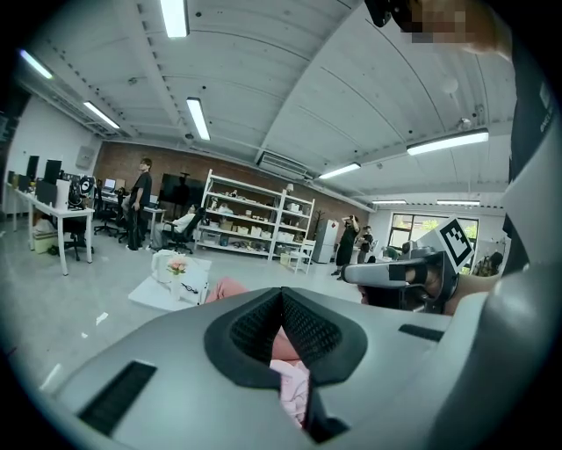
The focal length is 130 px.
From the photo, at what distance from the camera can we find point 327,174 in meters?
3.25

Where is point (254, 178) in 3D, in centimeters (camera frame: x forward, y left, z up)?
(413.4, 81.7, 139.2)

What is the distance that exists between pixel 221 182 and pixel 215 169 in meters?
0.60

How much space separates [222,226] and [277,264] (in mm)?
1832

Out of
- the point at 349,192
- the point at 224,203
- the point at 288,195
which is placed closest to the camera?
the point at 224,203

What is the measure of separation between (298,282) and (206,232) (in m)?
2.72

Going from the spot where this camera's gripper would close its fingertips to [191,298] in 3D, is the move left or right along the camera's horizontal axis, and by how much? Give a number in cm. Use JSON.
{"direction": "left", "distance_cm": 73.7}

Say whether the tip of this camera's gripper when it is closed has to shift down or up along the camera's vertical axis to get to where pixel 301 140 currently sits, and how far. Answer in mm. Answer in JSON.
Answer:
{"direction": "up", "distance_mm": 1885}

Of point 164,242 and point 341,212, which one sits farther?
point 341,212

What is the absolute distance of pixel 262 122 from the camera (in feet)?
7.57

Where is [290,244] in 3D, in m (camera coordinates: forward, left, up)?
(4.262, -0.342, -0.737)

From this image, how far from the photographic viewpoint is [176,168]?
3215 mm

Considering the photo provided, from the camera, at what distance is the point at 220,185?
3.73 metres

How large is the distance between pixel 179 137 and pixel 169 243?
3.00m

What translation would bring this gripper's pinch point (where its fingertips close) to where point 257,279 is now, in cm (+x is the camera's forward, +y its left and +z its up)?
(245.2, 45.2, -110.4)

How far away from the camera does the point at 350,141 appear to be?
7.547 ft

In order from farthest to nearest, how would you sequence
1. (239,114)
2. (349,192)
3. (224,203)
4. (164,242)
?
(349,192), (224,203), (164,242), (239,114)

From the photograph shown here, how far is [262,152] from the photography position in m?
3.30

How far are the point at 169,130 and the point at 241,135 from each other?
2120 millimetres

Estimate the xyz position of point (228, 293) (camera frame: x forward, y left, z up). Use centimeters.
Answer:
(46.4, 19.8, -28.1)

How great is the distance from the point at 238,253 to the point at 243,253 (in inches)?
6.73

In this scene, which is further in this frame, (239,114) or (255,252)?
(255,252)

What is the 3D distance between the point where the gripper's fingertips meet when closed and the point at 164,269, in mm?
1372

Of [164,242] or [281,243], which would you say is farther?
[281,243]

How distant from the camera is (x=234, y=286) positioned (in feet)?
1.70

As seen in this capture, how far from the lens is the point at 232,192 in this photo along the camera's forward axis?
3.55 metres

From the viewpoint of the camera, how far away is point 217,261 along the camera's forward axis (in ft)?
9.43
